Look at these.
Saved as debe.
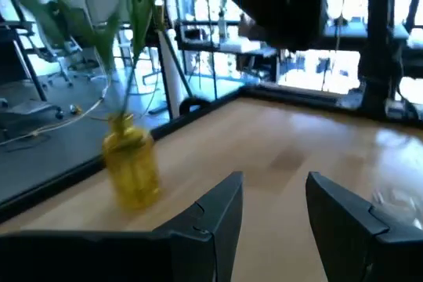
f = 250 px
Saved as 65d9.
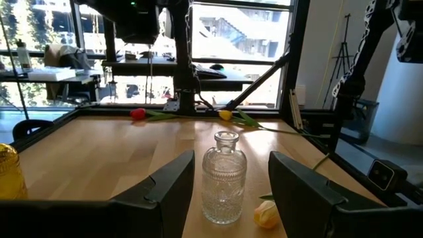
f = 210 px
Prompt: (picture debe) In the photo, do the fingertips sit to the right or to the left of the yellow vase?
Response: Right

